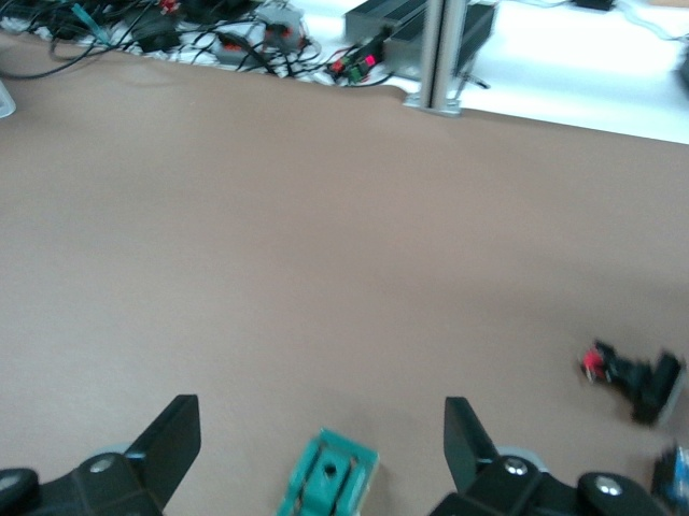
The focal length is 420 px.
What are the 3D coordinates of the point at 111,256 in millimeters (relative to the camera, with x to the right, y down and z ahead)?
(-249, -7, 437)

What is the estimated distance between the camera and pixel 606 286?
399 mm

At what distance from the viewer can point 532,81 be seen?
2.325 ft

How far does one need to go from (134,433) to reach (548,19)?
1063mm

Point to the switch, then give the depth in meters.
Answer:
(328, 486), 0.244 meters

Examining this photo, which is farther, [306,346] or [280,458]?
[306,346]

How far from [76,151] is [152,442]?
591 mm

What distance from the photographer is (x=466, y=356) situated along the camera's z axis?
352mm

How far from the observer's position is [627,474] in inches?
11.38

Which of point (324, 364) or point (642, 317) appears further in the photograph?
point (642, 317)

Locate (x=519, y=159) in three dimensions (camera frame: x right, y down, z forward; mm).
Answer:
(222, -134, 538)

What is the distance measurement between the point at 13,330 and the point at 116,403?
0.456ft

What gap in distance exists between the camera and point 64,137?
594 mm

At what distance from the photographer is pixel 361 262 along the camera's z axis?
42.4cm

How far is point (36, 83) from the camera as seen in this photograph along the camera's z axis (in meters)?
0.71

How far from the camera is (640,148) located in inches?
21.65

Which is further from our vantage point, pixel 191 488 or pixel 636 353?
pixel 636 353

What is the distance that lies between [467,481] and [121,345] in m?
0.34
